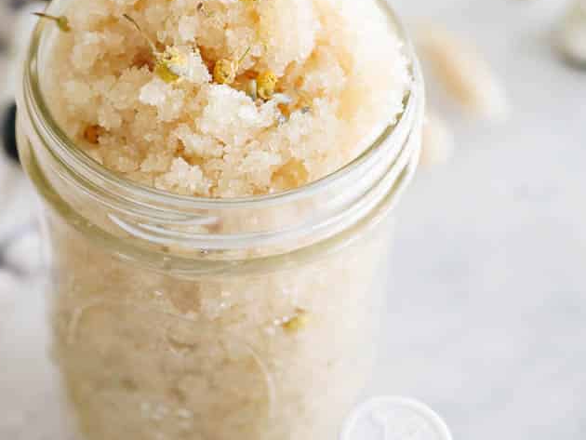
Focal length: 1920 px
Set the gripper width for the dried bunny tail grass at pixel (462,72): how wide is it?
0.014 m.

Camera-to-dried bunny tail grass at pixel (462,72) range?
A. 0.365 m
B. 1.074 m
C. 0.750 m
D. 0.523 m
D

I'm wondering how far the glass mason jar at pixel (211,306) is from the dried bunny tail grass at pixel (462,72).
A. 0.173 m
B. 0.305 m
A

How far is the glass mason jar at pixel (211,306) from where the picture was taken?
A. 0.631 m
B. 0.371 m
B

